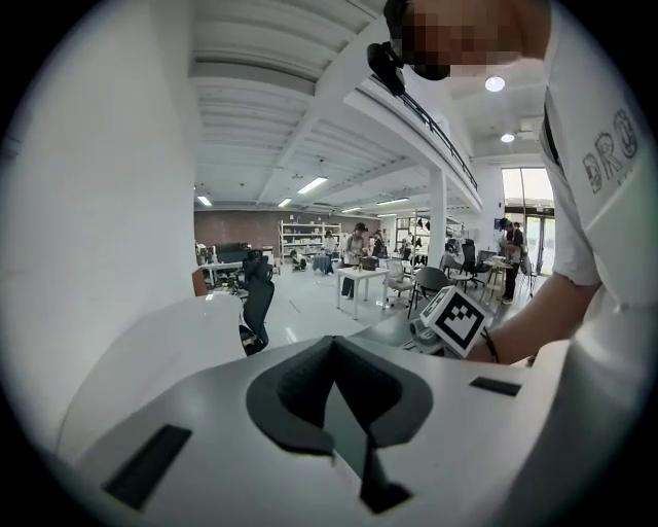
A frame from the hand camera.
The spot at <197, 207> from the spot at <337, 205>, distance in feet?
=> 15.5ft.
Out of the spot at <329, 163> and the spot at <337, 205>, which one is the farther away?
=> The spot at <337, 205>.
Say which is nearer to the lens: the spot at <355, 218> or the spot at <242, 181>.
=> The spot at <242, 181>.
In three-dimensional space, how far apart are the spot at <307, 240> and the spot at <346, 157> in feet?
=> 9.8ft.
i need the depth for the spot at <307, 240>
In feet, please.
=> 16.8ft.
